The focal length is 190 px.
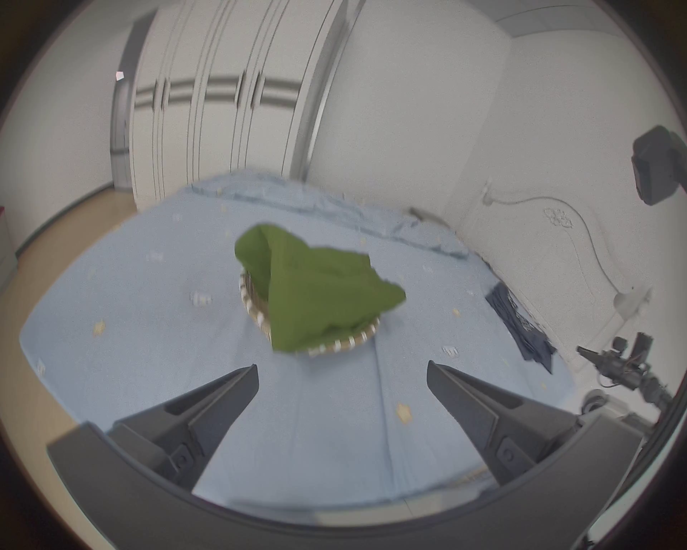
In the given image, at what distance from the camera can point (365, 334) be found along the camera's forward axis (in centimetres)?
30.0

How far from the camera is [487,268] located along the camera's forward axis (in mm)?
1087

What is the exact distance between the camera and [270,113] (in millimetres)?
928

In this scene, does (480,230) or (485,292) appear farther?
(480,230)

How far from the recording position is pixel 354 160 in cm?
159.9

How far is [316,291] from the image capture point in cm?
21.6

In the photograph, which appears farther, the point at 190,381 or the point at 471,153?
the point at 471,153

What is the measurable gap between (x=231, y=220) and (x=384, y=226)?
69.4cm

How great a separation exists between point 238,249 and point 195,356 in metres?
0.193

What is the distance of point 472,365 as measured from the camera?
0.400 meters

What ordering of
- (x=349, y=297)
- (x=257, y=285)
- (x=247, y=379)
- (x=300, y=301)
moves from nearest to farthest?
(x=247, y=379) → (x=300, y=301) → (x=349, y=297) → (x=257, y=285)

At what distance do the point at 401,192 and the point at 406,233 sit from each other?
3.590 feet

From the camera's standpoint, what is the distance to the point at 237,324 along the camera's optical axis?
0.315 meters

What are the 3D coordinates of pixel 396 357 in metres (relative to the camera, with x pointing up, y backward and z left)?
(-0.175, -0.366, -0.113)

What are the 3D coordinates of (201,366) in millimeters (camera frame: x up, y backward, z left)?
(-145, -232, 224)

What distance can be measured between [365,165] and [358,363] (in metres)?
1.796

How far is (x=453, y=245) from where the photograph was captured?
1.031 meters

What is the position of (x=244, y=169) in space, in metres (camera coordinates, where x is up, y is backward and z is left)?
(0.688, -1.016, 0.642)

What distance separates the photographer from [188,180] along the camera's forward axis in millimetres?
1127

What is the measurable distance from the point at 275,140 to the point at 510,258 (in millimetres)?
1786

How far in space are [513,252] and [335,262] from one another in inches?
52.24

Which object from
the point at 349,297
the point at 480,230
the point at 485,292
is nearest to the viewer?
the point at 349,297

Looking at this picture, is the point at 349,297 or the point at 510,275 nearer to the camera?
the point at 349,297
